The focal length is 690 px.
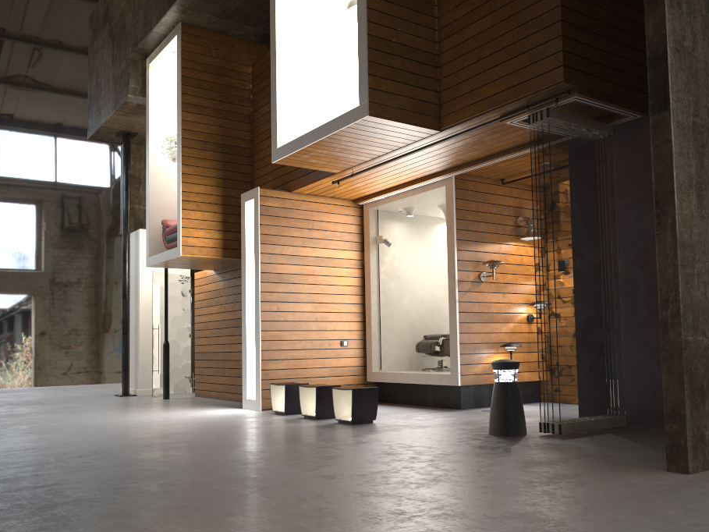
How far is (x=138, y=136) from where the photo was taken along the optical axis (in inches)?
547

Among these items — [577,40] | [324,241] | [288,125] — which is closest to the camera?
[577,40]

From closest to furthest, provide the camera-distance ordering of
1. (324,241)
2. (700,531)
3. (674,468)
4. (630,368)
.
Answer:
(700,531) → (674,468) → (630,368) → (324,241)

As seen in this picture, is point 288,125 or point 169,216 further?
point 169,216

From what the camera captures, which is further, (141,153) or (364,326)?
(141,153)

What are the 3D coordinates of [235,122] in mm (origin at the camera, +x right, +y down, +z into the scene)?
(-1840, -2219, 10907)

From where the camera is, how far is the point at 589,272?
21.3ft

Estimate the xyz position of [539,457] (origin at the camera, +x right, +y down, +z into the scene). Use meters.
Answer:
(1.36, 1.41, 4.98)

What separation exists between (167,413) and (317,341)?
2.27m

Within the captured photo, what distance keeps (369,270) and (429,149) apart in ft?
9.53

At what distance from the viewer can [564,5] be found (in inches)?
239

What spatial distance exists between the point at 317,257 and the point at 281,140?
225 centimetres

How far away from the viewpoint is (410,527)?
312cm

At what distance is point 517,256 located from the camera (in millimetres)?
9495

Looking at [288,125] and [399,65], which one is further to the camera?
[288,125]

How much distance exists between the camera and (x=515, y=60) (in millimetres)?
6449

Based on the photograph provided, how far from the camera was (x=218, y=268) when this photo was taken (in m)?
11.9

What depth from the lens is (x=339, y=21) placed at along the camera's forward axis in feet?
29.6

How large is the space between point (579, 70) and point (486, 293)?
11.9ft

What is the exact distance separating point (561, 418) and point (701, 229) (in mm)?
2238

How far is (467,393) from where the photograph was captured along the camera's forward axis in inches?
352

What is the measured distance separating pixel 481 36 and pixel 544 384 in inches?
134

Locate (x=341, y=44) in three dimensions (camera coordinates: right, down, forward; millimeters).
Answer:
(-167, -2829, 8986)
